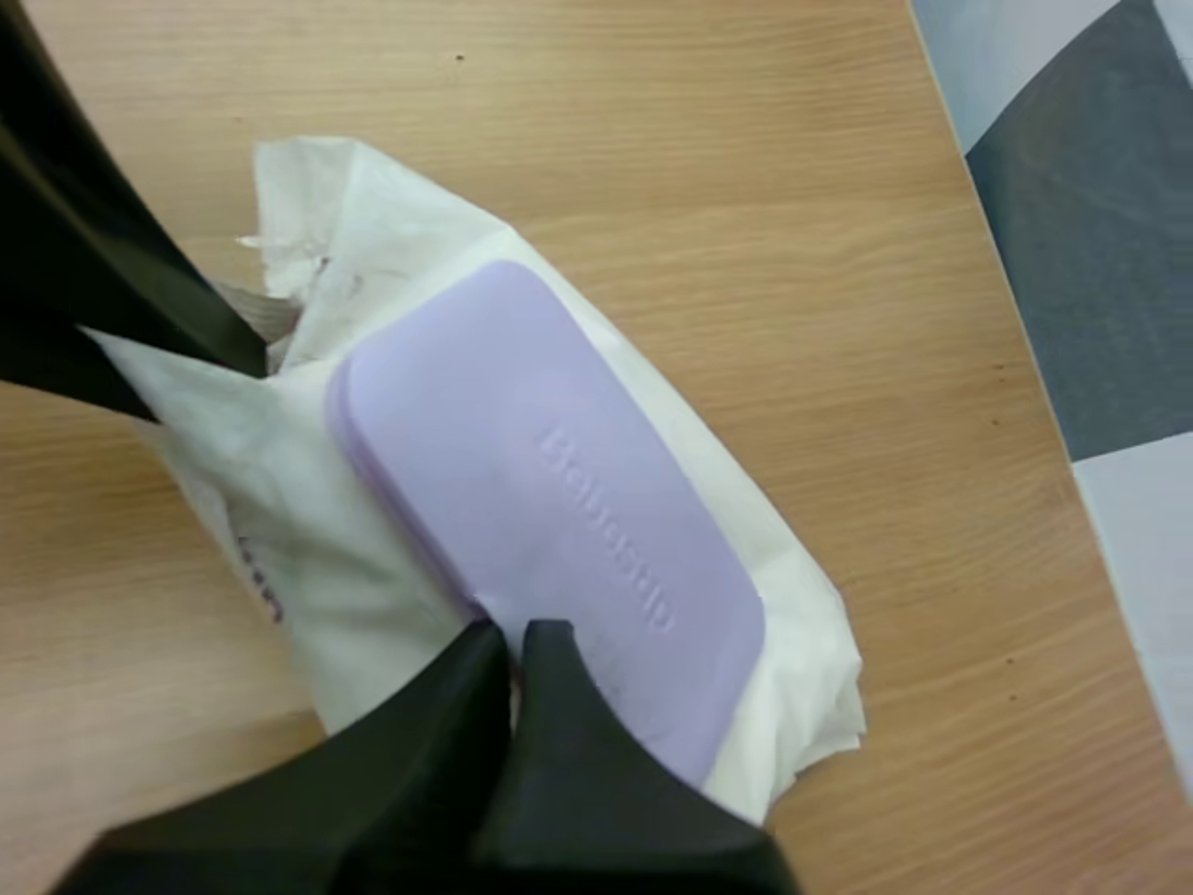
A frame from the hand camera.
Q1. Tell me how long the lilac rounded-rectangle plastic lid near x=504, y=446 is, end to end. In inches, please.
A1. around 4 inches

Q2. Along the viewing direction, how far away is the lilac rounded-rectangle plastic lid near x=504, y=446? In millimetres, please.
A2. around 129 millimetres

